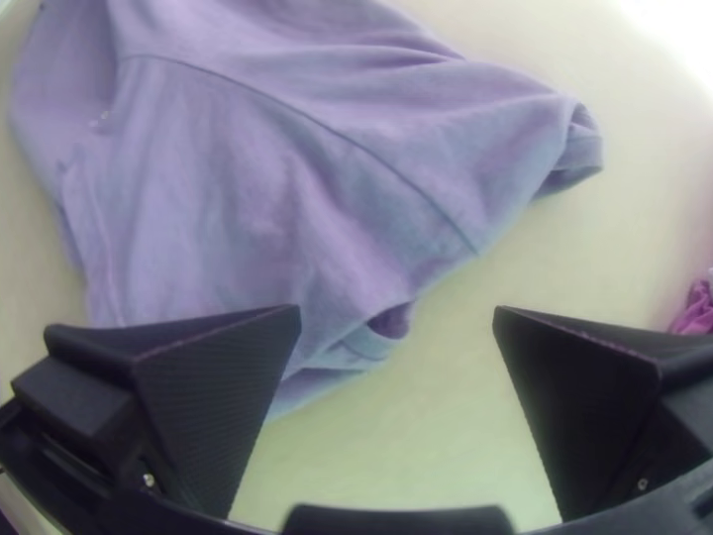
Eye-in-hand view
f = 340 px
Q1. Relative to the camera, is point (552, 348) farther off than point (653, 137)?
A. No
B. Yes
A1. A

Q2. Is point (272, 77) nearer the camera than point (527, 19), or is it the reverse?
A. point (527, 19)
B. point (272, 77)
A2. B

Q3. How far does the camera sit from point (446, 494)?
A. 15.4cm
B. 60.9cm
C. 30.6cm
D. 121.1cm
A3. A

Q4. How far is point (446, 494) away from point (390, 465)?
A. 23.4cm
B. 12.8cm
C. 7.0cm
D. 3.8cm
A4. D

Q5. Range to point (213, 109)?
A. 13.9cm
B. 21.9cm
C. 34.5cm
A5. A

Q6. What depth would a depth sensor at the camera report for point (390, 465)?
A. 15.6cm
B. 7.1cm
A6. A

